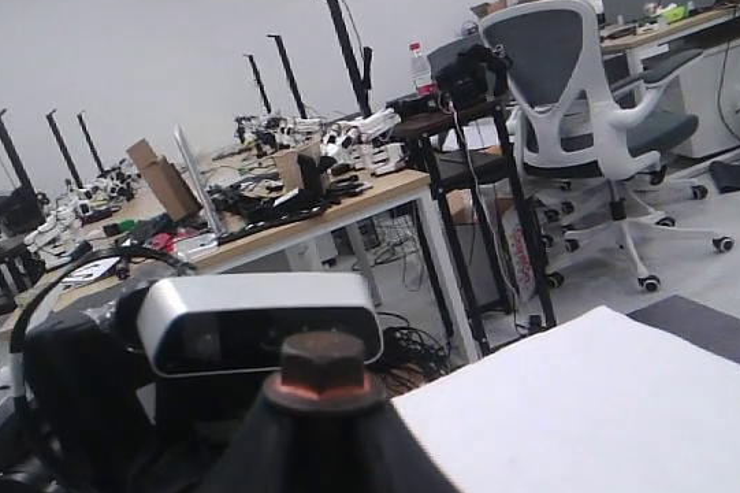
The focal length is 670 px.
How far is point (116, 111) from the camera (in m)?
4.372
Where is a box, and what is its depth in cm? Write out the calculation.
Position in the image: (160, 174)
Opposite edges: (138, 141), (188, 215)
Apparent size = √((188 - 138)² + (215 - 141)²) = 89 px
Actual size ≈ 29.2 cm
Distance from the camera = focal length · actual size / apparent size = 670 · 29.2 / 89 = 219.8 cm
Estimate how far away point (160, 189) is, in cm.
219.2
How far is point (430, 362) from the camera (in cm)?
208.6
